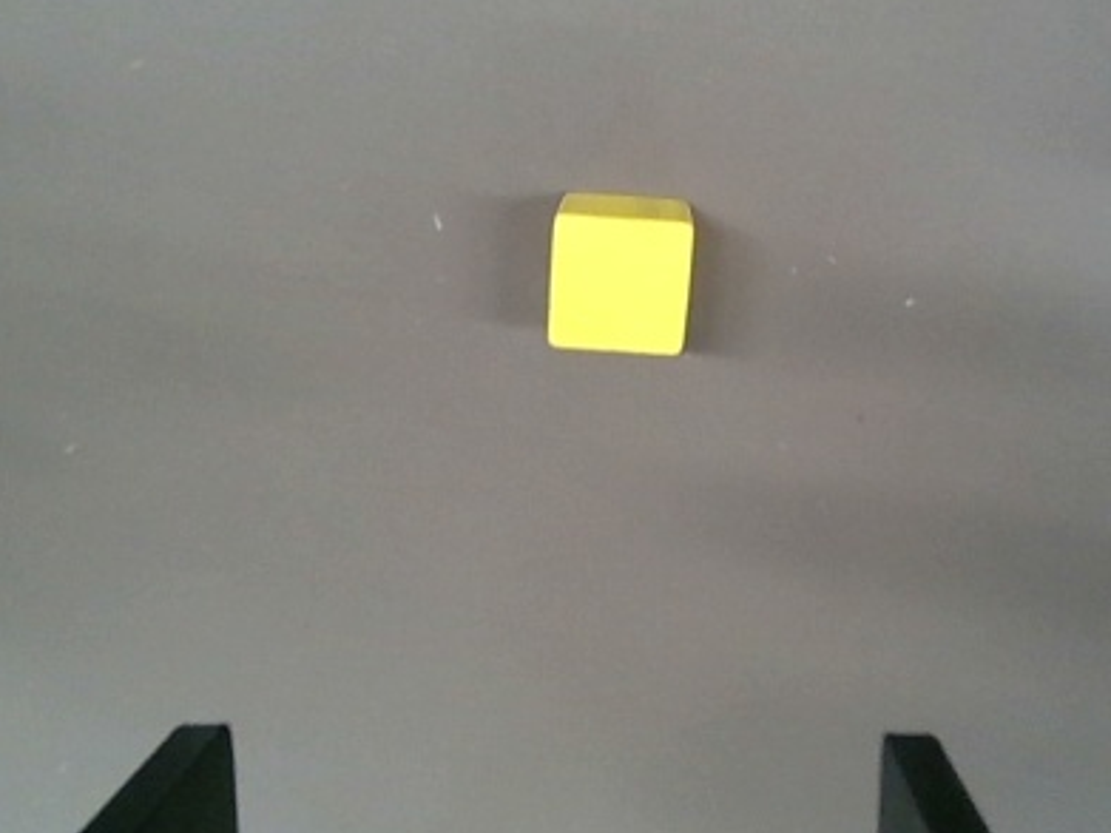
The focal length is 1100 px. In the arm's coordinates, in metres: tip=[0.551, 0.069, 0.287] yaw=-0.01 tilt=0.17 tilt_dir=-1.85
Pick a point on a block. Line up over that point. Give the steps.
Block: at (620, 277)
Going straight down, the gripper lands at: (633, 336)
Offset right in the image: about -0.004 m
Offset up in the image: about 0.022 m
Image right, in the arm's axes = (cos(yaw), sin(yaw)) = (cos(-0.01), sin(-0.01)) = (1.000, -0.010)
Image up, in the arm's axes = (-sin(yaw), cos(yaw)) = (0.010, 1.000)
Move = offset right * image right + offset up * image up = -0.004 * (1.000, -0.010) + 0.022 * (0.010, 1.000) = (-0.004, 0.022) m
Goal = tip + move = (0.551, 0.069) + (-0.004, 0.022) = (0.547, 0.091) m
Distance to move = sqrt((-0.004)^2 + 0.022^2) = 0.022 m
Lined up to begin with (within 0.02 m)? 0.022 >= 0.02, so no
